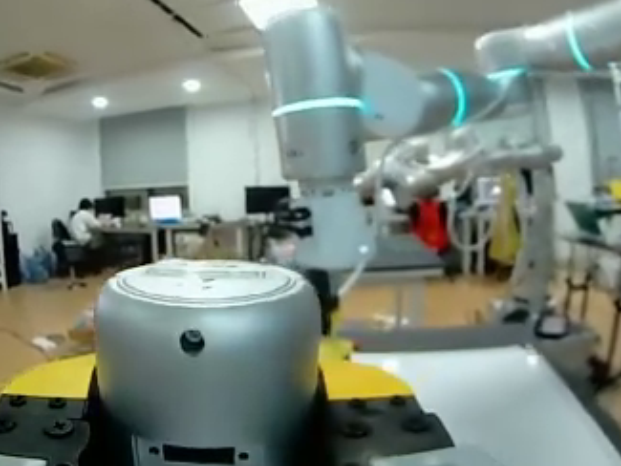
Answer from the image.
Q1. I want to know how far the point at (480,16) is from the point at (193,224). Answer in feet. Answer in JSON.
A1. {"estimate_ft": 14.0}

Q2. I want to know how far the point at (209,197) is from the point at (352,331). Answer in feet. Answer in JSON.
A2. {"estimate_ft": 15.8}

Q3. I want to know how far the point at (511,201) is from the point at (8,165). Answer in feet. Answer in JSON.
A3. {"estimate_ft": 20.2}

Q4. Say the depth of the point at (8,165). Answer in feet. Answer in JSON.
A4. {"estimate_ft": 13.6}

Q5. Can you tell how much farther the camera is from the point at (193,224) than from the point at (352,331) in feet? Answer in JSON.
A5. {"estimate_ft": 14.5}

